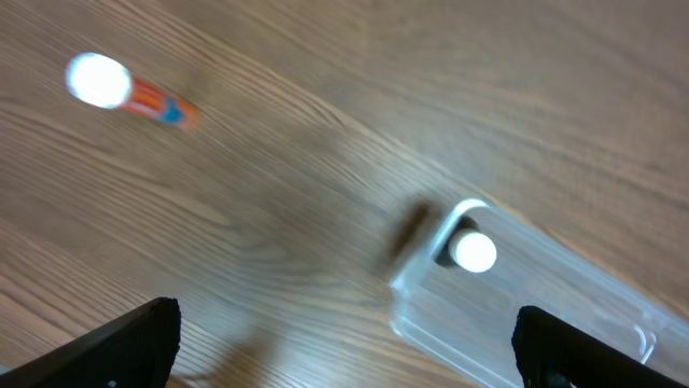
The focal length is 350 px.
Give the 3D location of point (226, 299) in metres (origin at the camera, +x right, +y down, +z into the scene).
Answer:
(-0.131, 0.113, 0.380)

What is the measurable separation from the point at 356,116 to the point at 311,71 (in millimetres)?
68

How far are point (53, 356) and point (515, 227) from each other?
0.399m

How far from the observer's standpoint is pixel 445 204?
1.245 feet

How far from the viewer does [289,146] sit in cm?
37.4

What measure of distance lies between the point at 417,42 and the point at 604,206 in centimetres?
27.4

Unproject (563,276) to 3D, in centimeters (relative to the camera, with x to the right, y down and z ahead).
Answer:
(24.1, 9.0, 38.6)

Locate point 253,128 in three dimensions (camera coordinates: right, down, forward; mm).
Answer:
(-99, -71, 372)

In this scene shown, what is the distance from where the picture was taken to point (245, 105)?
0.371m

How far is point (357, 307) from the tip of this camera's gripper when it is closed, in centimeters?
30.1

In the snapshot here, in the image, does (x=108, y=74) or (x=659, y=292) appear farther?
(x=659, y=292)

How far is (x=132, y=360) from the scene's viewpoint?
0.077m

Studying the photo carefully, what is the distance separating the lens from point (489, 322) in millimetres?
387

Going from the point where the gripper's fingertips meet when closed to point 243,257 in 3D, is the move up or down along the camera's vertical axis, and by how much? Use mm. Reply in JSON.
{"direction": "down", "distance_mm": 33}

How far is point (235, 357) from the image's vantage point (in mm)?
383

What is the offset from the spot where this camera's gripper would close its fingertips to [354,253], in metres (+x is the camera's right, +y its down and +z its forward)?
(0.009, 0.030, 0.285)

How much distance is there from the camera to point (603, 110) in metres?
0.378

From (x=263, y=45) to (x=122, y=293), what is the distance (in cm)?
30.8

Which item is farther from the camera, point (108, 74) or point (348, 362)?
point (348, 362)

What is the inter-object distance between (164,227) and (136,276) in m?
0.062

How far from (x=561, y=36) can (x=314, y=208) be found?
0.325 m

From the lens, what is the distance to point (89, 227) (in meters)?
0.374

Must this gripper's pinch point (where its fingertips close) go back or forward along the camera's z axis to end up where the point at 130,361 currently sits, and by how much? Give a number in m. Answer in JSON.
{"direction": "back", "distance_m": 0.019}

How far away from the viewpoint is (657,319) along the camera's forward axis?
39.0 centimetres
